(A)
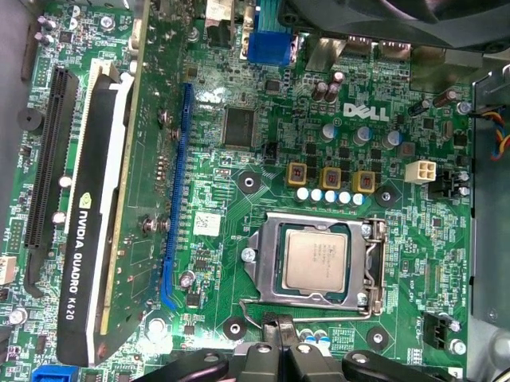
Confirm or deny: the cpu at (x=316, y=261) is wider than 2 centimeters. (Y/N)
Y
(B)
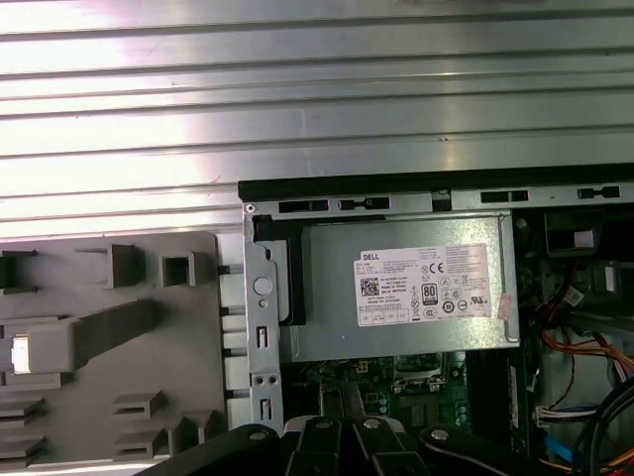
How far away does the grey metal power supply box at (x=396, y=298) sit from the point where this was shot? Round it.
22 centimeters
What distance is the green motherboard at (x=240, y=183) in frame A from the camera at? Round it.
17 centimeters
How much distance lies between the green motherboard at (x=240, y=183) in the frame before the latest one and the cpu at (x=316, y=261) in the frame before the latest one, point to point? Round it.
6 centimeters
